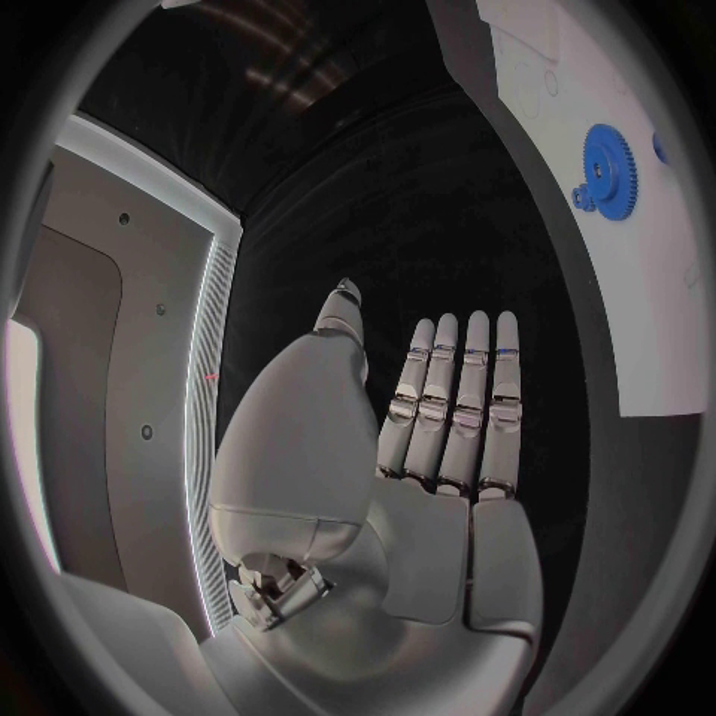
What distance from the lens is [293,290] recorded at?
82.0cm

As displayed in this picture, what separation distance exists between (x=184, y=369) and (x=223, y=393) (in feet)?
0.908

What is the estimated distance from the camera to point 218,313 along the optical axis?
3.843ft

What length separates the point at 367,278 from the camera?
2.038 ft

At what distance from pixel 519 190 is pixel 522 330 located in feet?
1.122

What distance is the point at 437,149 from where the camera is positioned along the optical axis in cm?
55.5

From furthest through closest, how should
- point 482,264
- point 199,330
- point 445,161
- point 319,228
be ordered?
point 199,330 → point 319,228 → point 445,161 → point 482,264

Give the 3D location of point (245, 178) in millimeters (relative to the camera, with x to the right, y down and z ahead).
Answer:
(-838, -1046, 1110)

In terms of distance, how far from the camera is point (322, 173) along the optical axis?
2.901 ft

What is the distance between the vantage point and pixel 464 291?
45.9 centimetres

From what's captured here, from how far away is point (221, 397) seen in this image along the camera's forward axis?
3.541ft

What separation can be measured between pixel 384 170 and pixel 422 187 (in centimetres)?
20.3

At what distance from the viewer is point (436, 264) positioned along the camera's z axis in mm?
508

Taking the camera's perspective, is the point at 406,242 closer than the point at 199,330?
Yes

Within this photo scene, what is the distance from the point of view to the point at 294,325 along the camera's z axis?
0.772 metres

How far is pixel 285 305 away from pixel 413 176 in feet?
2.118

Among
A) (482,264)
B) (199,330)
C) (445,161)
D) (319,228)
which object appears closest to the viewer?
(482,264)

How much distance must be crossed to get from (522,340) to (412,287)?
30.1cm

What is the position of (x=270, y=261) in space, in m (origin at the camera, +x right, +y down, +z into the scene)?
(-0.485, -0.417, 0.982)

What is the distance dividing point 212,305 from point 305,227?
2.652 ft

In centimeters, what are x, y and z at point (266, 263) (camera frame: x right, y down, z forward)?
(-52.4, -42.4, 100.7)

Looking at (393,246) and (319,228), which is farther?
(319,228)

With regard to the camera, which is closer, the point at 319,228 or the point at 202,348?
the point at 319,228
